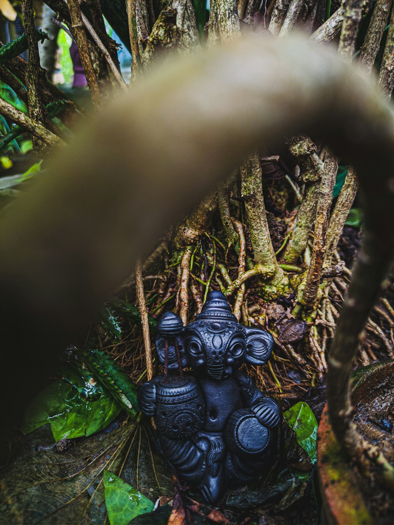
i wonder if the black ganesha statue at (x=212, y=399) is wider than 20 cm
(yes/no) No
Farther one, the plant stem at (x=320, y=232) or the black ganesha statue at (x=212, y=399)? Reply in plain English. For the plant stem at (x=320, y=232) versus the black ganesha statue at (x=212, y=399), the deeper object is the plant stem.
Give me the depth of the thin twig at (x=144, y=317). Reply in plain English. The camera is separated from the thin twig at (x=144, y=317) by 34.2 cm.
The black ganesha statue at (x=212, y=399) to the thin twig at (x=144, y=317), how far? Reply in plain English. Measured in 3D, the distance from the black ganesha statue at (x=212, y=399) to the thin twig at (x=144, y=317) is 9.9 cm.
